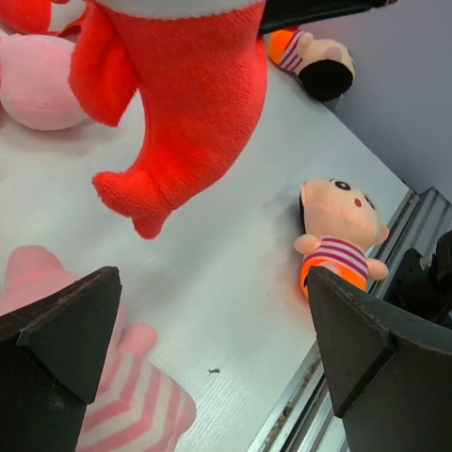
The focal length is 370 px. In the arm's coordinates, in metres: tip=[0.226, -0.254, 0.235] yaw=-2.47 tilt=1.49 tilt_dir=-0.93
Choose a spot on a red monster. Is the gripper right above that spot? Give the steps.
Red monster: at (192, 56)
Going straight down, the gripper lands at: (130, 367)
Offset right in the picture ≈ -0.029 m (measured parallel to the ground, though from here the point appears right of the landing spot)
Offset up in the picture ≈ 0.065 m
Picture right, in the arm's axes = (cos(yaw), sin(yaw)) = (cos(-2.47), sin(-2.47)) = (-0.783, -0.622)
Picture up, in the arm's axes = (-sin(yaw), cos(yaw)) = (0.622, -0.783)
Move = offset right × picture right + offset up × picture up = -0.029 × (-0.783, -0.622) + 0.065 × (0.622, -0.783) = (0.063, -0.033) m
Target = tip + move = (0.226, -0.254) + (0.063, -0.033) = (0.289, -0.287) m
Distance to move = √(0.063² + (-0.033)²) = 0.071 m
Lined up (within 0.02 m)? 0.071 ≥ 0.02, so no
